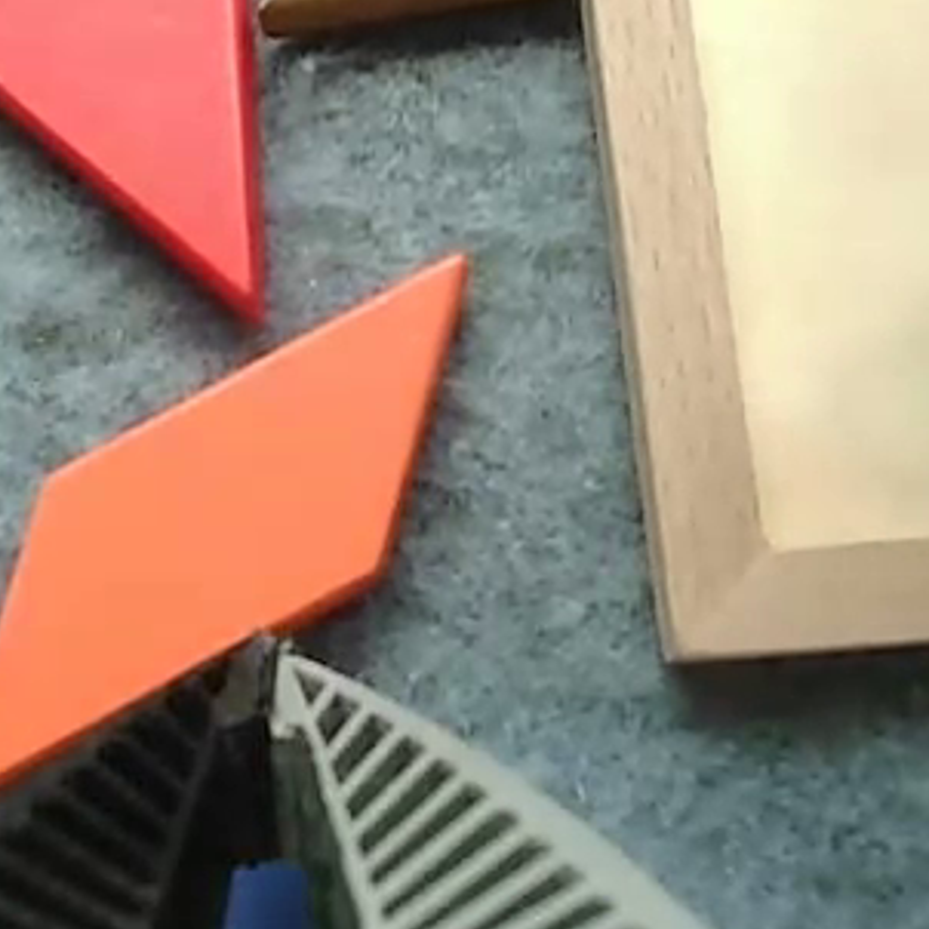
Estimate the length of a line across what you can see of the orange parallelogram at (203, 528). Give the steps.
True size ≈ 2.4 cm
Endpoints: (144, 422), (259, 629)
Size in pixels = √((259 − 144)² + (629 − 422)²) = 237 px
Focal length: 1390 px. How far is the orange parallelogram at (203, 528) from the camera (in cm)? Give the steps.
Depth = focal length × true size / size in pixels = 1390 × 2.4 / 237 = 14.1 cm
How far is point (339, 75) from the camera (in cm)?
15.6
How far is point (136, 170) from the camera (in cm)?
14.6
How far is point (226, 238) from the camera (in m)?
0.143
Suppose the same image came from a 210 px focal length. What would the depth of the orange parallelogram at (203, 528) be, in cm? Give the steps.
Depth = focal length × true size / size in pixels = 210 × 2.4 / 237 = 2.1 cm
